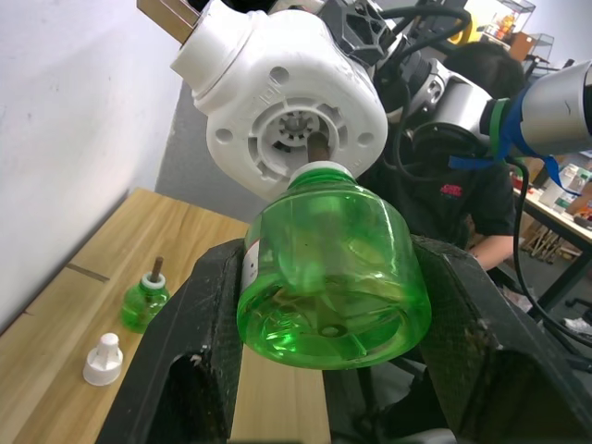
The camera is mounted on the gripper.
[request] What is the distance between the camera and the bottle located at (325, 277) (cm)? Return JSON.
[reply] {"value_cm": 6.6}
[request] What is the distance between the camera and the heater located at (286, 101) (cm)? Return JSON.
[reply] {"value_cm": 11.0}
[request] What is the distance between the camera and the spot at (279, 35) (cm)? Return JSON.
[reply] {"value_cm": 10.3}
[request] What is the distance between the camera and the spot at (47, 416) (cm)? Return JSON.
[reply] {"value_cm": 25.1}
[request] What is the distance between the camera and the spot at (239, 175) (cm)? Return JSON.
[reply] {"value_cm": 12.5}
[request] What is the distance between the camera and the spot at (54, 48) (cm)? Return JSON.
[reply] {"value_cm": 29.4}
